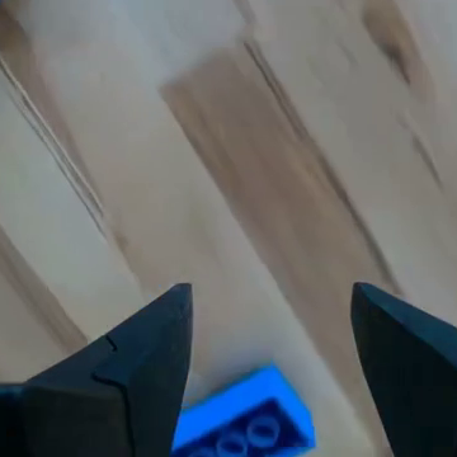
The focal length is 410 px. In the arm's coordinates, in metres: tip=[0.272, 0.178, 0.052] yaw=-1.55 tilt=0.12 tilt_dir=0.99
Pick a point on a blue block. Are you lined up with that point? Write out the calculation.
Blue block: pixel (243, 420)
Going straight down, the gripper lands at: (279, 231)
Gap right in the picture: about -0.013 m
Gap up in the picture: about -0.081 m
Picture right, in the arm's axes = (cos(yaw), sin(yaw)) = (cos(-1.55), sin(-1.55)) = (0.021, -1.000)
Picture up, in the arm's axes = (-sin(yaw), cos(yaw)) = (1.000, 0.021)
Move = gap right * picture right + gap up * picture up = -0.013 * (0.021, -1.000) + (-0.081) * (1.000, 0.021) = (-0.081, 0.011) m
Target = tip + move = (0.272, 0.178) + (-0.081, 0.011) = (0.191, 0.189) m
Distance to move = sqrt((-0.081)^2 + 0.011^2) = 0.082 m
Lined up (within 0.02 m)? 0.082 >= 0.02, so no
